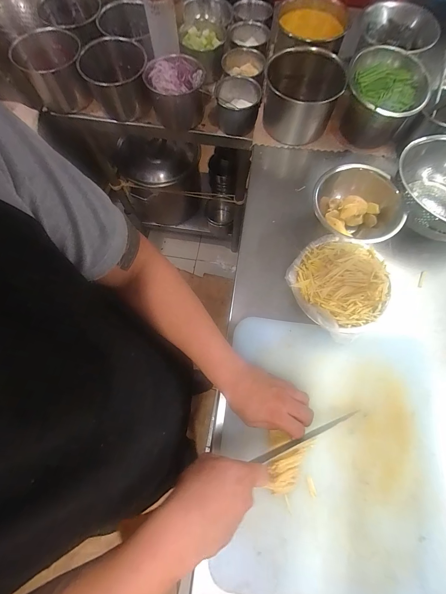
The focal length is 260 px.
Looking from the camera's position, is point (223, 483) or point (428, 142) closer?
point (223, 483)

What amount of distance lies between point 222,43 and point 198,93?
20.7 centimetres

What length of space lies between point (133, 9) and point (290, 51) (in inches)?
18.80

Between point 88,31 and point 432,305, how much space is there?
108.6 cm

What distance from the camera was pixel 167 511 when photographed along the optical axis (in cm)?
25.6

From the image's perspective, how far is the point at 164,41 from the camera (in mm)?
683

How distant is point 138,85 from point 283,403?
2.707ft

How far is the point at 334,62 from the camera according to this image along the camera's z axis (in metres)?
0.596

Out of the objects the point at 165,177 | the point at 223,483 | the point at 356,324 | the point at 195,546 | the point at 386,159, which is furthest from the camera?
the point at 165,177

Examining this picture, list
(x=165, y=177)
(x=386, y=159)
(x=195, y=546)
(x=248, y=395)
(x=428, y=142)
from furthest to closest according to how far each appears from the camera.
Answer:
(x=165, y=177), (x=386, y=159), (x=428, y=142), (x=248, y=395), (x=195, y=546)

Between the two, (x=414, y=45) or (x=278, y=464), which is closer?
(x=278, y=464)

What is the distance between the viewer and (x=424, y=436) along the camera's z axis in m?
0.420

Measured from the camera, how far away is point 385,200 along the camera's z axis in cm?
53.9

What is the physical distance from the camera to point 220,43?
2.451 feet

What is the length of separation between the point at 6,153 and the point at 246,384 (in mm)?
357

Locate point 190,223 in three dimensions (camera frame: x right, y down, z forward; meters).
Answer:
(-0.168, -0.374, 1.347)

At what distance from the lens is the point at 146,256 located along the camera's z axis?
1.056 ft

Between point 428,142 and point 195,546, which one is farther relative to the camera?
point 428,142

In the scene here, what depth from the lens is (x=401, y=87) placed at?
551 millimetres

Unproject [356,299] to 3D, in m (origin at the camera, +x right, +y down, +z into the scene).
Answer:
(0.214, 0.005, 0.423)

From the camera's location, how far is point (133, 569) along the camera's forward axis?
226 mm

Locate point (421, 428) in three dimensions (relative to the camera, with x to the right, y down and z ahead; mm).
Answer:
(320, 211, 424)

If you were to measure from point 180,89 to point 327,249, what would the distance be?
1.863ft
